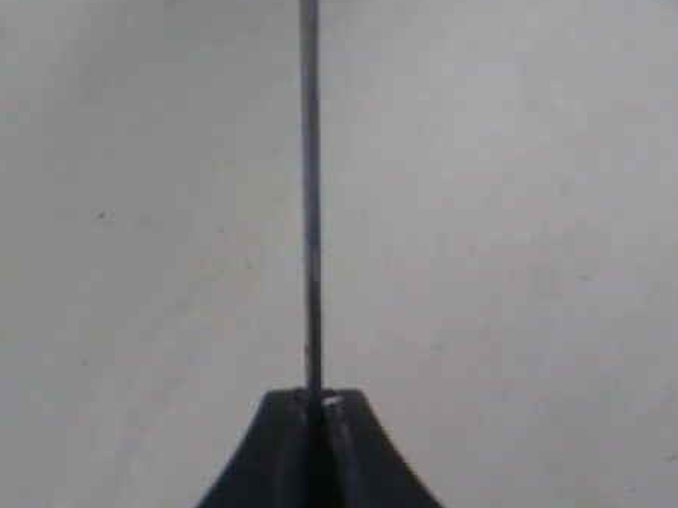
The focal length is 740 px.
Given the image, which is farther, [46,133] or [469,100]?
[46,133]

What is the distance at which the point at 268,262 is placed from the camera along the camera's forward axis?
272mm

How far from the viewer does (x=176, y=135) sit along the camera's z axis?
0.275 meters

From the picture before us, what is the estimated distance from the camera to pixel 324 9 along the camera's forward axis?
0.871 feet

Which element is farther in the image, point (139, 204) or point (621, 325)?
point (139, 204)

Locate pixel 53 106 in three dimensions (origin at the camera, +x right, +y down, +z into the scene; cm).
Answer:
(-10.9, -5.7, 28.2)

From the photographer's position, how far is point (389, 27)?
262 millimetres

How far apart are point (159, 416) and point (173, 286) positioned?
5.0cm

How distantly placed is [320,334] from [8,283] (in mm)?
125

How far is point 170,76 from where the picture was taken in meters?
0.275

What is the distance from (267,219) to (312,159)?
28 millimetres

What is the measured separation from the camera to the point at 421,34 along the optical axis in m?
0.261

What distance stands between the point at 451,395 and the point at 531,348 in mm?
32

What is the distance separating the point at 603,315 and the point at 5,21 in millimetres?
245

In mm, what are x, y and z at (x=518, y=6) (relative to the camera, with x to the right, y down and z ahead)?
(61, -84, 256)

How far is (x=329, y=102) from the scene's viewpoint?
26.6cm

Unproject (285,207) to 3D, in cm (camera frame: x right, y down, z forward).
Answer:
(-2.0, -1.7, 27.0)

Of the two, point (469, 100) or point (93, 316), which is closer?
point (469, 100)

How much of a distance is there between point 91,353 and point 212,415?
0.053 metres

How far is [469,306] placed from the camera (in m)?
0.262

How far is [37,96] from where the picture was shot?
282mm
